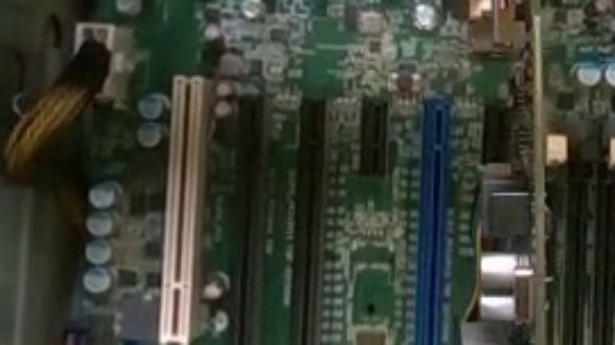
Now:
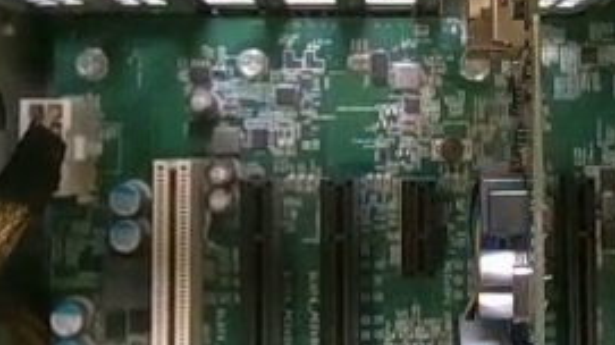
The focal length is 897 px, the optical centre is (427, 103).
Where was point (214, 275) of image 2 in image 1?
[215, 170]
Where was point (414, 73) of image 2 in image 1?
[377, 22]
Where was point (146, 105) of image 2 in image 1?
[169, 36]
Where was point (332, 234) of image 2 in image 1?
[308, 142]
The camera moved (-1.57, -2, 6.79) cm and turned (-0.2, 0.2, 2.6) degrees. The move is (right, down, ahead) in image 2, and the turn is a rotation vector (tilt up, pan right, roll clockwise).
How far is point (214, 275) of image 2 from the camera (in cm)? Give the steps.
Match in image 1: (215, 170)
Lens distortion: small
Without the rotation = (215, 170) rotated by (0.2, -0.2, -2.6) degrees = (215, 177)
Disparity in y = 177 - 275 = -98 px
Pixels from centre = 177 - 103 = 74 px
Depth = (focal length × move down - pixels from centre × move ahead) / disparity = (897 × (-2) - 74 × 6.79) / (-98) = (-1794 - 502.46) / (-98) = -2296.46 / (-98) = 23.4 cm
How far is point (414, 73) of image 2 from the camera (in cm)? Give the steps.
Match in image 1: (377, 22)
Lens distortion: small
Without the rotation = (377, 22) rotated by (0.2, -0.2, -2.6) degrees = (370, 21)
Disparity in y = 21 - 73 = -52 px
Pixels from centre = 21 - 103 = -82 px
Depth = (focal length × move down - pixels from centre × move ahead) / disparity = (897 × (-2) - (-82) × 6.79) / (-52) = (-1794 - (-556.78)) / (-52) = -1237.22 / (-52) = 23.8 cm
